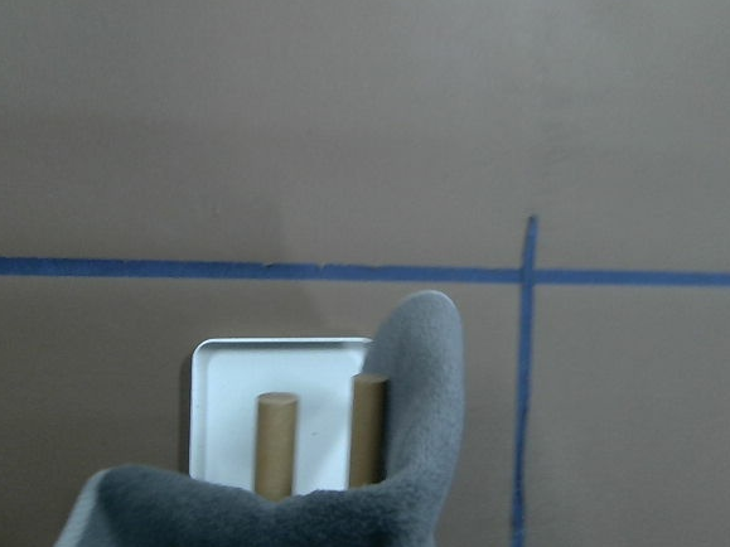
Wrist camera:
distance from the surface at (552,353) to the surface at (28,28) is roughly 36.0 centimeters
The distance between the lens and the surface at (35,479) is 31.4 centimeters.
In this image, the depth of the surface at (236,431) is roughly 33.6 centimeters.
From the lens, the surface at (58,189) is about 31.2 centimeters away.
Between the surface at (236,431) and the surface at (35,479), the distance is 10.9 centimeters.
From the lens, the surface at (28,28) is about 30.6 centimeters away.
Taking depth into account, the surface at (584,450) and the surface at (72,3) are 40.8 centimeters apart.
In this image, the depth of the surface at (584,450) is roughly 39.1 centimeters.
